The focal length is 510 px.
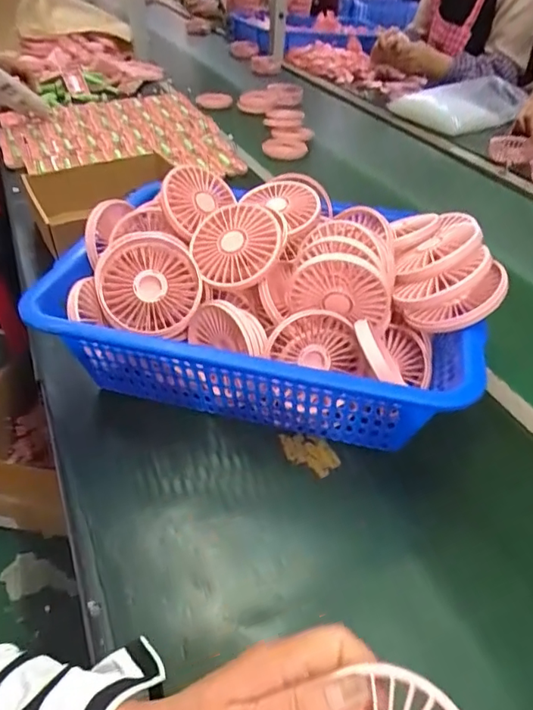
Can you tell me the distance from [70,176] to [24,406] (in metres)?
0.641

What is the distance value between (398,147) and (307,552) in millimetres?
1104

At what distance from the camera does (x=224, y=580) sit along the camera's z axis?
0.373 metres

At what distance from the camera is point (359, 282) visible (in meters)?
0.433

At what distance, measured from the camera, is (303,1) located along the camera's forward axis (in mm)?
2222

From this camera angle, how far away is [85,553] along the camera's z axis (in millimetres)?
389

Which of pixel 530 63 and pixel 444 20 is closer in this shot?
pixel 530 63

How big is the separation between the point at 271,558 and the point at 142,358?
7.47 inches

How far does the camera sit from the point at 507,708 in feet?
1.100

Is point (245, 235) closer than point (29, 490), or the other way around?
point (245, 235)

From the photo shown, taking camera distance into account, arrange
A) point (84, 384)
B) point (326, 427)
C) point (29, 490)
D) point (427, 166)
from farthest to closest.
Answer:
point (427, 166) > point (29, 490) > point (84, 384) > point (326, 427)

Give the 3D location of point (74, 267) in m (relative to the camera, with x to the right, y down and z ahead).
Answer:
(-0.178, -0.081, 0.473)

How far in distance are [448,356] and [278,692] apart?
285 mm

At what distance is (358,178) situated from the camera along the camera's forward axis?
4.151 feet

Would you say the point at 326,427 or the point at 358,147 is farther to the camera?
the point at 358,147

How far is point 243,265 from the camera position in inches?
18.68

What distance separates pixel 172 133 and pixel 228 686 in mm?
944

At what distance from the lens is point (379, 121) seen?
49.07 inches

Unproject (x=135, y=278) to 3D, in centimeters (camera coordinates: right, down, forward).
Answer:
(-11.5, -6.7, 44.7)

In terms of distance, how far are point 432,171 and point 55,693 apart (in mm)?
1194

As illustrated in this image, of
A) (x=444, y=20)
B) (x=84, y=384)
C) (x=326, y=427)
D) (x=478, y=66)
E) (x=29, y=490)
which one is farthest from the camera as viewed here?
(x=444, y=20)

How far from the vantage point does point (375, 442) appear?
449 millimetres

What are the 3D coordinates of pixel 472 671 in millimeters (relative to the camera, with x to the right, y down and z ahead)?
(142, 218, 352)
